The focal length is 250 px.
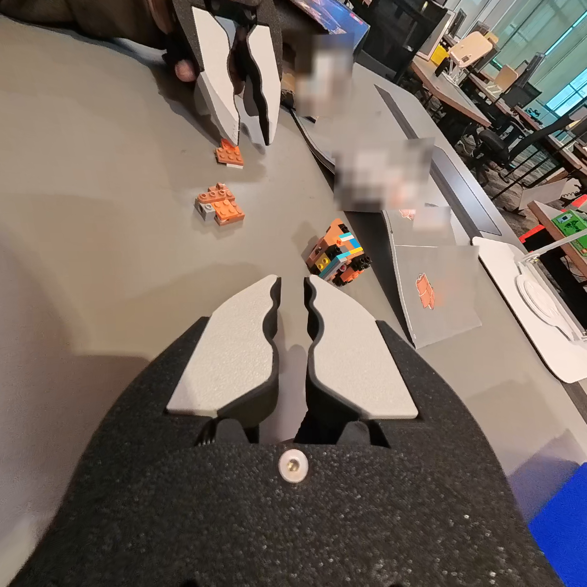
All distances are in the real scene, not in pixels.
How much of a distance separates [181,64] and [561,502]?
0.48 meters

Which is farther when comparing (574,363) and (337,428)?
(574,363)

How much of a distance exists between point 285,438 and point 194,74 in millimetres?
306

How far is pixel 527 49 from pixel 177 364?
8.06 m

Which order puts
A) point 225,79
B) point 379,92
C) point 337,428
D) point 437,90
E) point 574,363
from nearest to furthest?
point 337,428
point 225,79
point 574,363
point 379,92
point 437,90

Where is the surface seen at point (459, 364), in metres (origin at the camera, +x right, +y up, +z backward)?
(0.163, -0.070, -0.241)

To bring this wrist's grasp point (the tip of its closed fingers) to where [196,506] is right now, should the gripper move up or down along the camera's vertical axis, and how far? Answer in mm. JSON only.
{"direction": "down", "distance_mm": 46}

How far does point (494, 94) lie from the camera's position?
3608mm

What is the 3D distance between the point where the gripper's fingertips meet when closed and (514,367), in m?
0.29

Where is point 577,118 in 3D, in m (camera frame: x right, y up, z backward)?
(3.760, 2.321, -3.266)

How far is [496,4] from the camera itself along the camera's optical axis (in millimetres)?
4836

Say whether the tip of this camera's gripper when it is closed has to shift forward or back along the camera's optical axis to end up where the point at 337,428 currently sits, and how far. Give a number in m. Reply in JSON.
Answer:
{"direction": "back", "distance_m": 0.072}

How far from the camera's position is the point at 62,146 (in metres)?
0.17

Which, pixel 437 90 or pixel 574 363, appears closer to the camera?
pixel 574 363

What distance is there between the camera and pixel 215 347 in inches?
3.22

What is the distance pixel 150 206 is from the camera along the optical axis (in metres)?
0.18

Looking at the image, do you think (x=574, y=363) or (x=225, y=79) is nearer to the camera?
(x=225, y=79)

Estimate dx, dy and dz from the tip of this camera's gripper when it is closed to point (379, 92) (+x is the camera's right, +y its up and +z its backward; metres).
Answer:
(0.200, 0.459, -0.428)

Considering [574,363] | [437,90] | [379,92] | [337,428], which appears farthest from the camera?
[437,90]

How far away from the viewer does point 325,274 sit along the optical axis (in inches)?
8.09

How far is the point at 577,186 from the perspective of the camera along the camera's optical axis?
153.45 inches

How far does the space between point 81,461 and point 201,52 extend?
272 mm

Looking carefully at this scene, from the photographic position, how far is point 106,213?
165 mm

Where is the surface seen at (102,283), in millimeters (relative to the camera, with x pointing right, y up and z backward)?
(-112, 6, -144)

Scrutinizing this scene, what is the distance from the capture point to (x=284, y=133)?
311 millimetres

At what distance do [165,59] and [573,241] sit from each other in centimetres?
174.9

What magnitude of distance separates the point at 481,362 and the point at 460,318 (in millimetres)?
48
